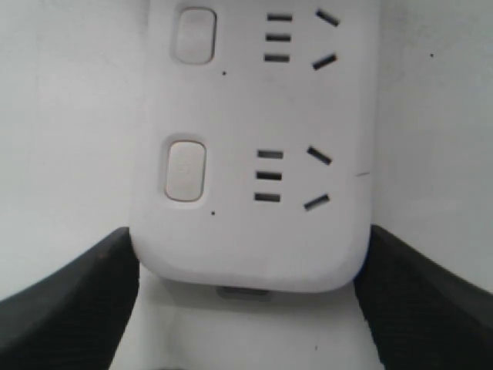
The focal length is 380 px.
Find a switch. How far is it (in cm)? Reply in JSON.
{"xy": [187, 154], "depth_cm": 11.3}
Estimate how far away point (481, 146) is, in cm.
13.7
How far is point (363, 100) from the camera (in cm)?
11.2
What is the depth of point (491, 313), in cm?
6.9
